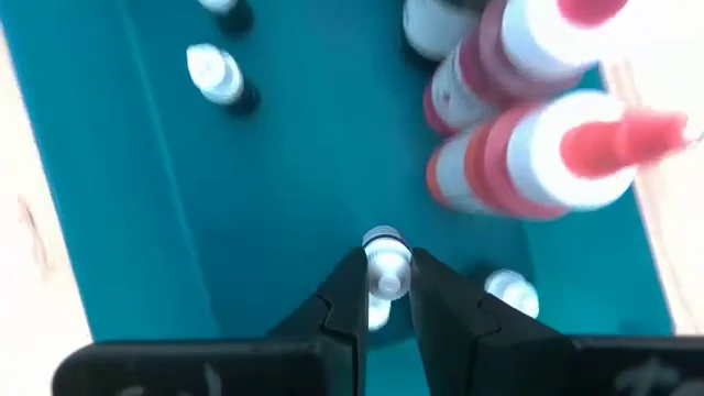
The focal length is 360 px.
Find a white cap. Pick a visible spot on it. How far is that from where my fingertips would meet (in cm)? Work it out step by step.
Where the fingertips would meet: at (387, 261), depth ≈ 10.9 cm
White cap: at (213, 69), depth ≈ 13.9 cm
Ahead = object depth - fingertip depth = 13.9 - 10.9 = 3.0 cm
Right of the fingertips ≈ -6.5 cm
Down from the fingertips ≈ -7.0 cm
Total distance = √(ahead² + right² + down²) = √(3.0² + (-6.5)² + (-7.0)²) = 10.0 cm
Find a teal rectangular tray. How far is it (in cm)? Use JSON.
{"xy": [218, 205], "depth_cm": 18.2}
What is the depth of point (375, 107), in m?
0.183
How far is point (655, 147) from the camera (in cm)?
6.6
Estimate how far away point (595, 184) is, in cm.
8.3
